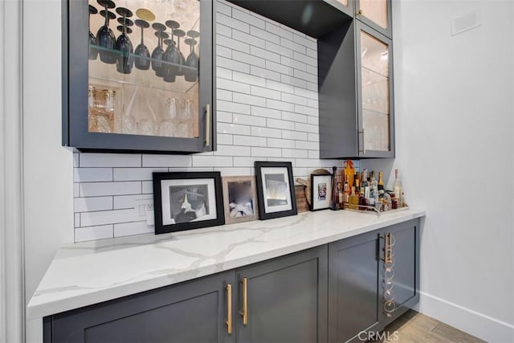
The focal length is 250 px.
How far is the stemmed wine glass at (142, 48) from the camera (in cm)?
112.5
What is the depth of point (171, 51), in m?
1.189
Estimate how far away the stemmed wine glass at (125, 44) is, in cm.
108.6
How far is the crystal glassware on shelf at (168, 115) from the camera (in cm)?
117.9
